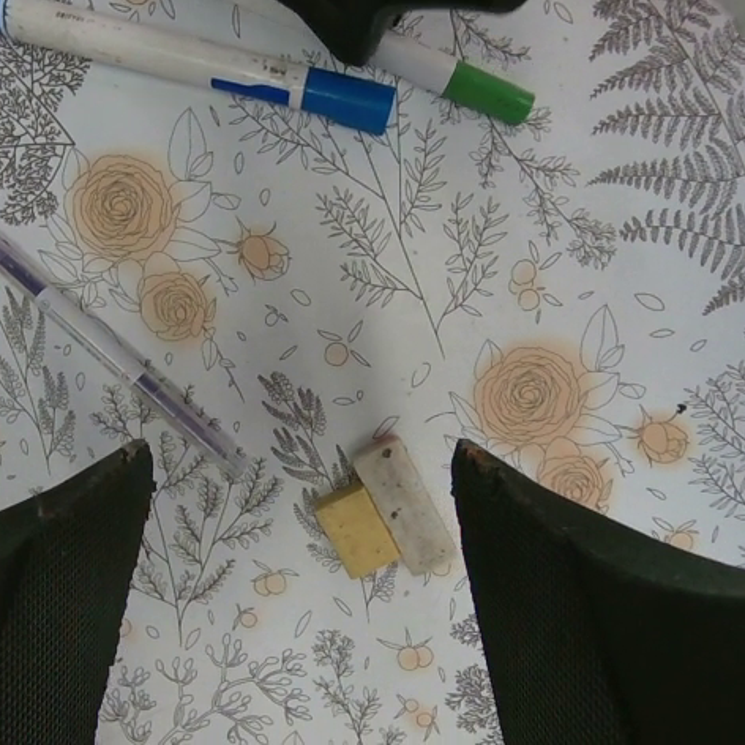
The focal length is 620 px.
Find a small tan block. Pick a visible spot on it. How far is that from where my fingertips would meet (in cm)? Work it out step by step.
Where the fingertips would meet: at (299, 453), depth ≈ 14.9 cm
Small tan block: at (348, 516), depth ≈ 23.8 cm
Forward = object depth − fingertip depth = 23.8 − 14.9 = 8.9 cm
Right of the fingertips ≈ 1.8 cm
Down from the fingertips ≈ 3.6 cm
Straight-line distance = √(forward² + right² + down²) = √(8.9² + 1.8² + 3.6²) = 9.8 cm
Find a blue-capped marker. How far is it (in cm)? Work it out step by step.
Pixel: (359, 104)
Opposite edges: (182, 80), (194, 36)
Span in pixels = √((194 − 182)² + (80 − 36)²) = 46 px
Actual span ≈ 1.5 cm
Depth = focal length × actual span ÷ span in pixels = 620 × 1.5 ÷ 46 = 20.2 cm
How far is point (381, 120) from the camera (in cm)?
21.4
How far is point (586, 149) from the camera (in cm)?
22.5
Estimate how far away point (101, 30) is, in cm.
20.9
